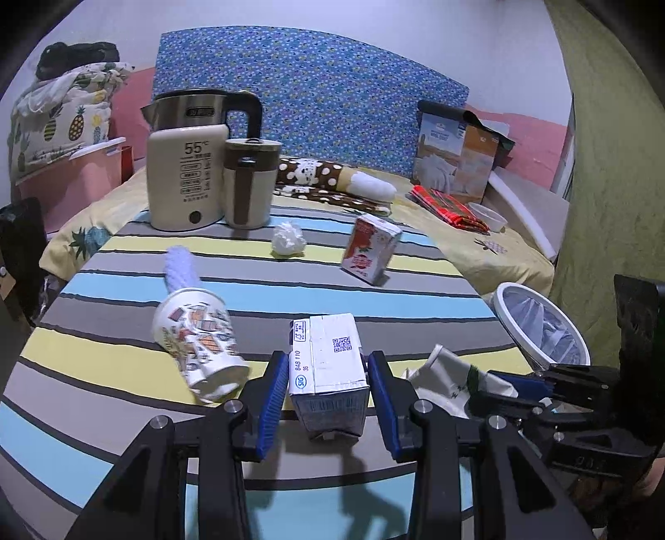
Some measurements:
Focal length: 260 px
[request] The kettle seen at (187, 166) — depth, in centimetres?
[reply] Approximately 28.8 centimetres
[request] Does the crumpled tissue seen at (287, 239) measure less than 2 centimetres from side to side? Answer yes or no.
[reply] No
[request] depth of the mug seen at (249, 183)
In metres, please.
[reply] Approximately 0.298 metres
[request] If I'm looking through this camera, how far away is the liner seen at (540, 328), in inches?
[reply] Approximately 16.0 inches
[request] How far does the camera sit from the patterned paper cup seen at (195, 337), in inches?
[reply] Approximately 6.0 inches
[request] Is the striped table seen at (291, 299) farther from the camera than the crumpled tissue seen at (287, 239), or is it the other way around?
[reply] The crumpled tissue
